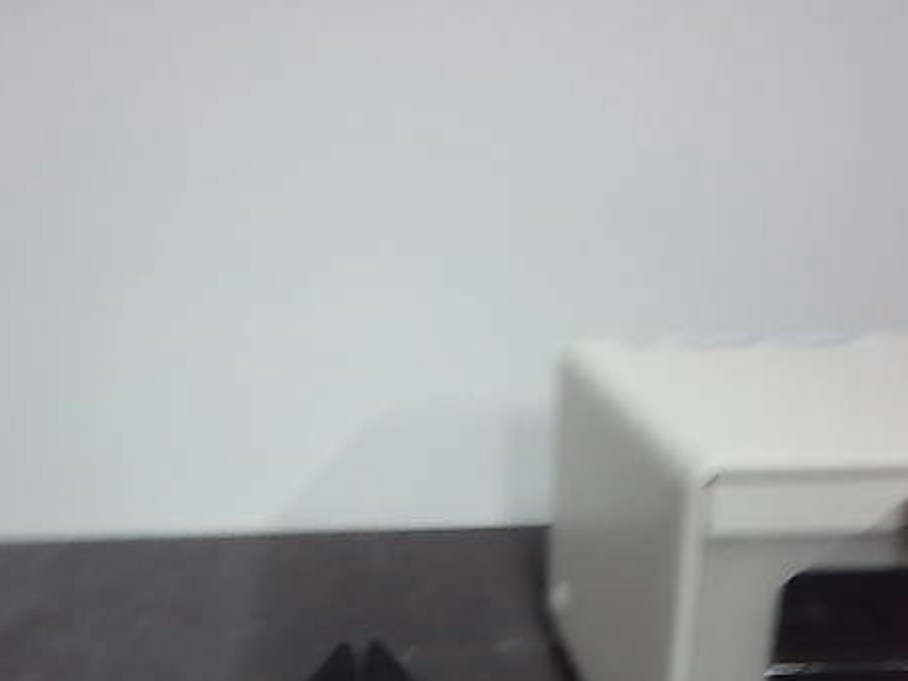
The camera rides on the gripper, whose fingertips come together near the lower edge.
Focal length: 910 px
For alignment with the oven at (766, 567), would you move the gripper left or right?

Right.

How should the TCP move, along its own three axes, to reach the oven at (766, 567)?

15.5 cm right, 9.5 cm down, 21.0 cm forward.

